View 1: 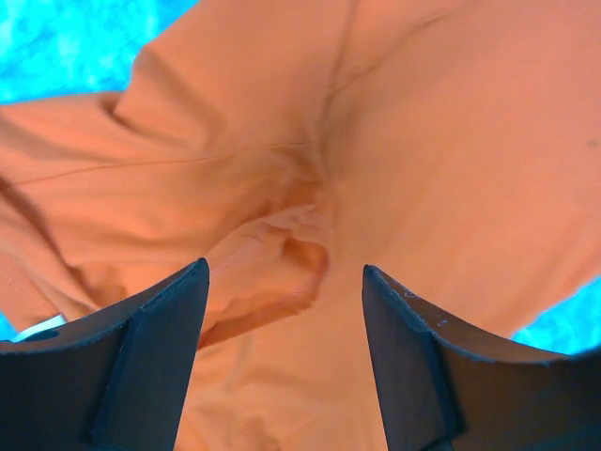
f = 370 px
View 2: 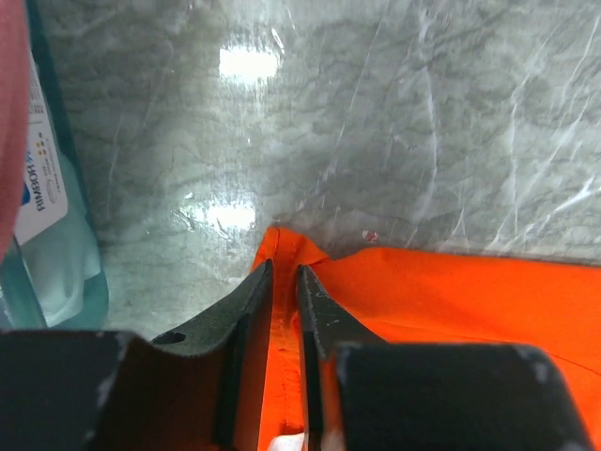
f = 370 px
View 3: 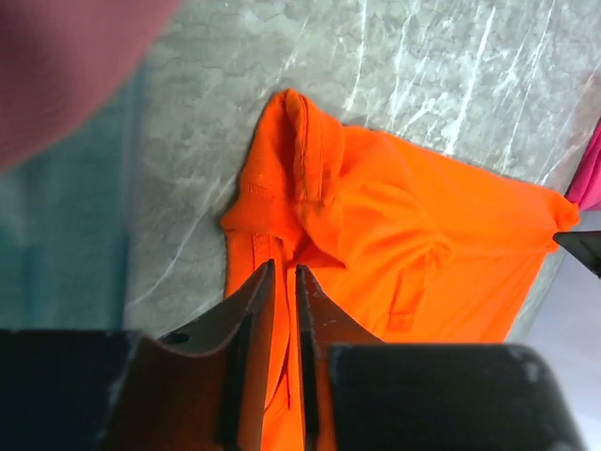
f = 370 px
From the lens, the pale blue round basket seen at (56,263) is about thirteen centimetres away.
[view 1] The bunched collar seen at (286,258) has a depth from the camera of twenty-five centimetres.
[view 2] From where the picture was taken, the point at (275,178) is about sixteen centimetres away.
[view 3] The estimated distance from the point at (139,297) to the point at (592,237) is sixty-five centimetres.
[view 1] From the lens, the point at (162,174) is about twenty-two centimetres away.
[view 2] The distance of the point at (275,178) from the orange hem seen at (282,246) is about three centimetres.
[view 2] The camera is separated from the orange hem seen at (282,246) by seventeen centimetres.
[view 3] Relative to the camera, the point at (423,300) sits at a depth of thirty-three centimetres.
